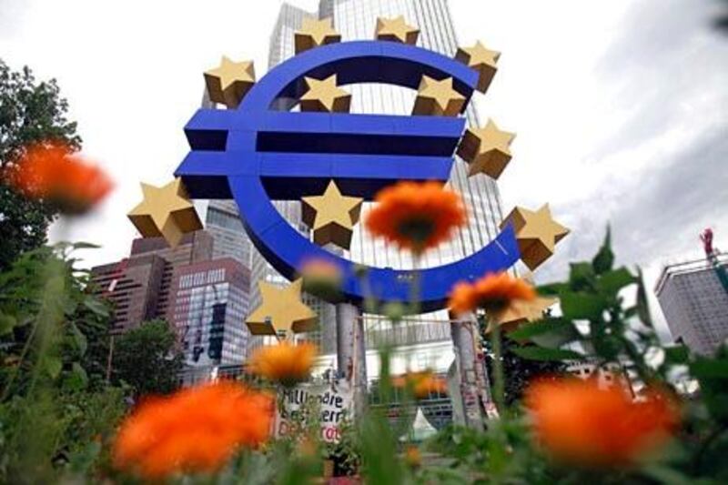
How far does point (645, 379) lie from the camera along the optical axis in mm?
718

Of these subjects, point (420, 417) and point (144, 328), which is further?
point (144, 328)

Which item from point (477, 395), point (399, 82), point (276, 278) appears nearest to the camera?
point (477, 395)

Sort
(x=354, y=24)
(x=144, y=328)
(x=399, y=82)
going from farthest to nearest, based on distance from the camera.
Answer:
(x=354, y=24) → (x=144, y=328) → (x=399, y=82)

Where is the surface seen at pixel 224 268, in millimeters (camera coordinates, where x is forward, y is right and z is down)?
(78500, -23742, 4485)

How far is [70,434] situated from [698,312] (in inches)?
1167

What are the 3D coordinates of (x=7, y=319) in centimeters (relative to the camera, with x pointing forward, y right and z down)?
(135, -104, 23)

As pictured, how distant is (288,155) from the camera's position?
575 centimetres

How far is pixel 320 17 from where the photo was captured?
45.3 metres

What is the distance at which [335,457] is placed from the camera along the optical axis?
13.1 ft

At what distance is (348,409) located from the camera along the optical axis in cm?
404

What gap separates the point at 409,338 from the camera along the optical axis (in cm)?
83

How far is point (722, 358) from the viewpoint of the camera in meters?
0.60

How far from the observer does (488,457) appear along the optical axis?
2.87 ft

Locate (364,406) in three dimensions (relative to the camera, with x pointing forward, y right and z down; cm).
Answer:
(102, 0, 36)

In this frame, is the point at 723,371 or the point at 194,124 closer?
the point at 723,371

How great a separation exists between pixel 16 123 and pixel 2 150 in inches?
29.5

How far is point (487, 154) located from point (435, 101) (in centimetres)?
107

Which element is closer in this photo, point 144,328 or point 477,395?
point 477,395

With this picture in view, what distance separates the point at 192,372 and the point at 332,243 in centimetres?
4302

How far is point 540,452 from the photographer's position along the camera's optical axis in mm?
629

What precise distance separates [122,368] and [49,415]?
25.2 m

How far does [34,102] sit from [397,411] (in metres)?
10.8
